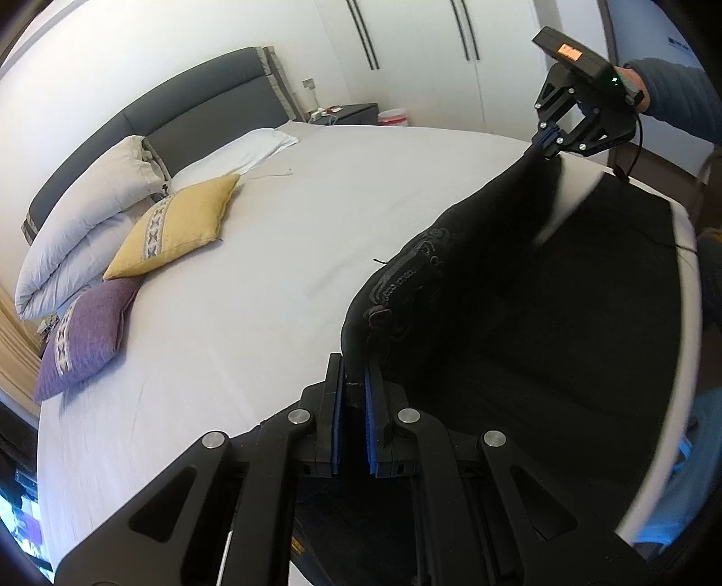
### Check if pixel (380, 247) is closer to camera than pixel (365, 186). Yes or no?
yes

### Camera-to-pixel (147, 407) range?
~37.2 centimetres

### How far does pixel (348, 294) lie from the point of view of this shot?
~43.4 centimetres

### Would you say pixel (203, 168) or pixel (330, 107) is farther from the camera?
pixel (330, 107)

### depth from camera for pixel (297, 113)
~160.5 centimetres

